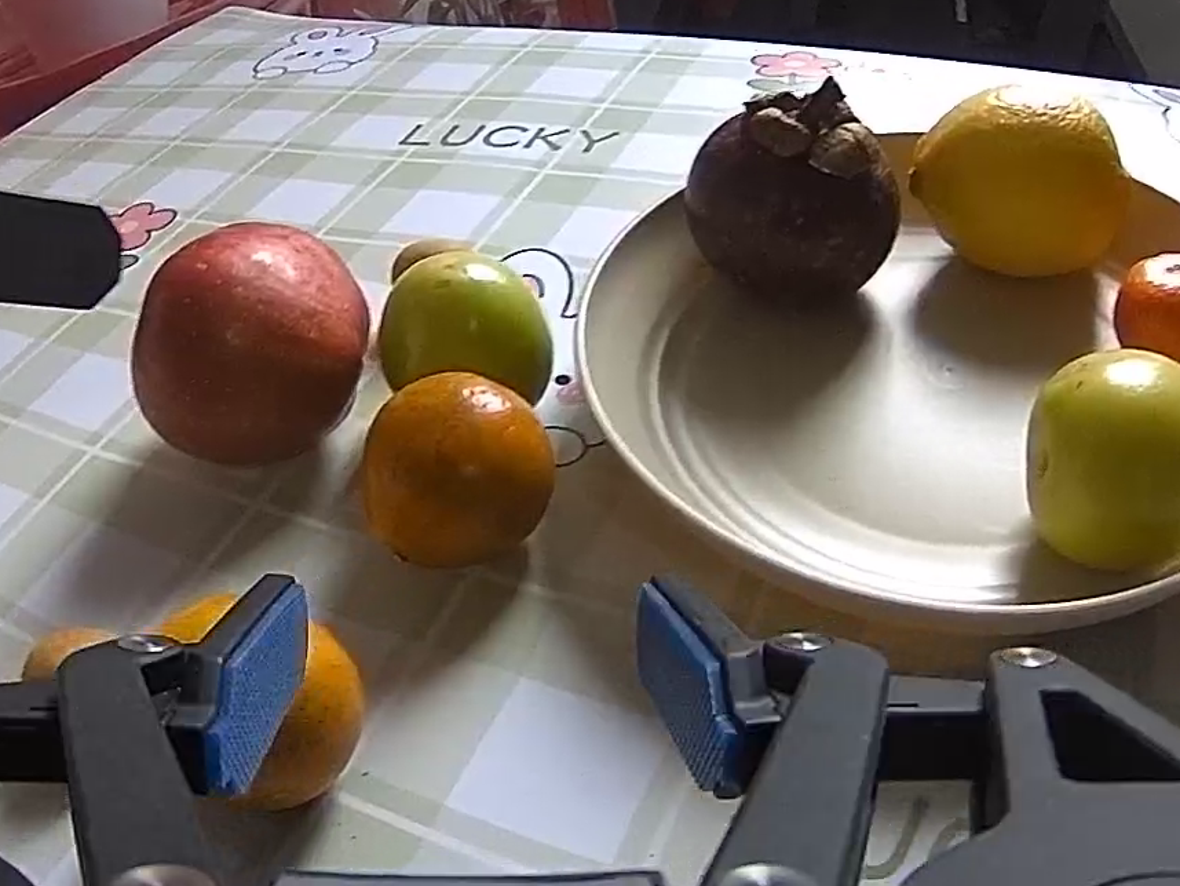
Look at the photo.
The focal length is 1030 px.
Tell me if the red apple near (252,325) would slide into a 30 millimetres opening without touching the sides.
No.
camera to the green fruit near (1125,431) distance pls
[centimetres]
The green fruit near (1125,431) sits about 17.1 centimetres away.
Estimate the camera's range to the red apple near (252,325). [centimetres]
About 24.8 centimetres from the camera.
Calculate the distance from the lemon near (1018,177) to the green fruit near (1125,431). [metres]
It's about 0.103 metres.
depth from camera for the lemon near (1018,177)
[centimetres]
About 25.1 centimetres from the camera.
